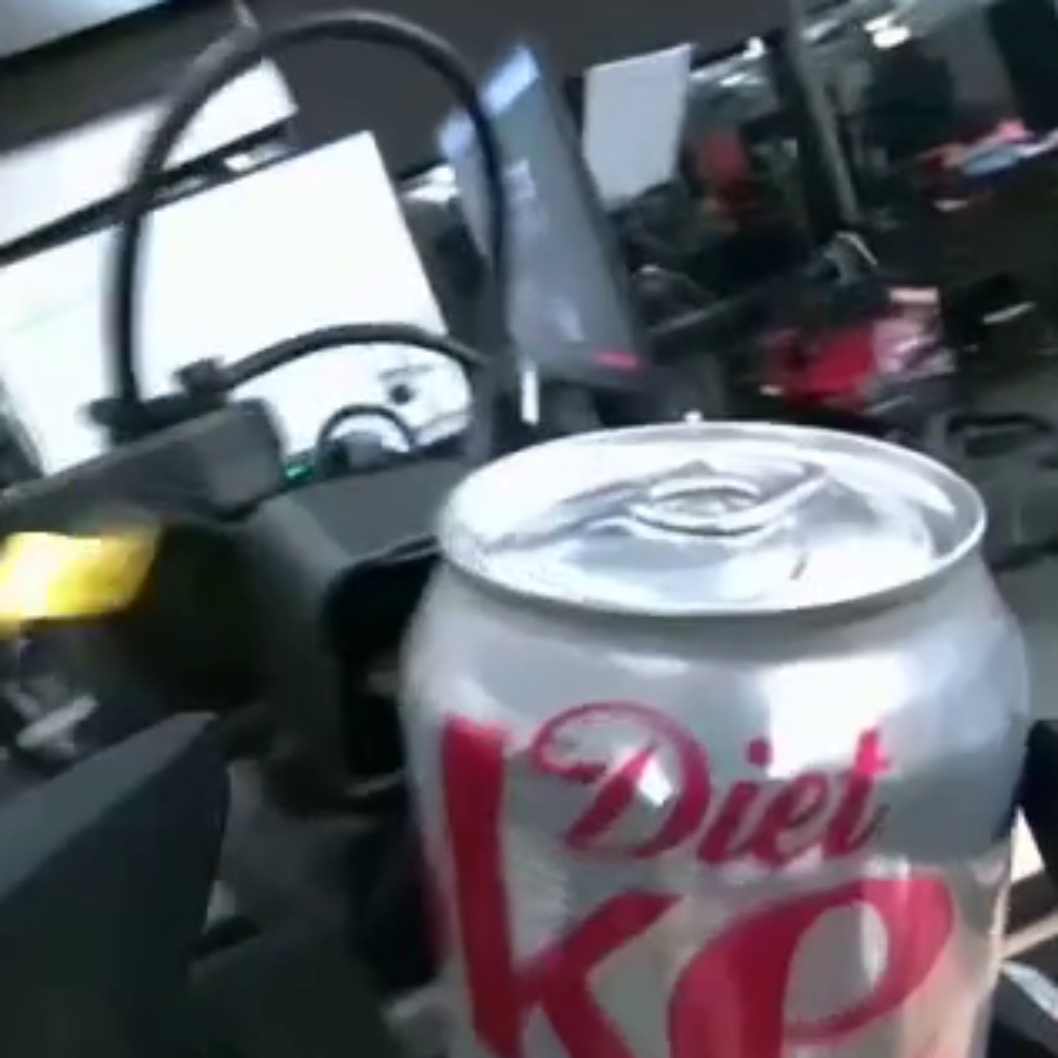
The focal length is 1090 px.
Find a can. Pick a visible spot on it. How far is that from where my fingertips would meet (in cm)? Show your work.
Where the fingertips would meet: at (655, 756), depth ≈ 10.9 cm
Can: at (718, 661), depth ≈ 9.4 cm
Forward = object depth − fingertip depth = 9.4 − 10.9 = -1.5 cm
Right of the fingertips ≈ 0.4 cm
Down from the fingertips ≈ -1.1 cm
Straight-line distance = √(forward² + right² + down²) = √((-1.5)² + 0.4² + (-1.1)²) = 1.9 cm
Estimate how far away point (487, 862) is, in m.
0.103
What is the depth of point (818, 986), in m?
0.099
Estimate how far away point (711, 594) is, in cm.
9.7
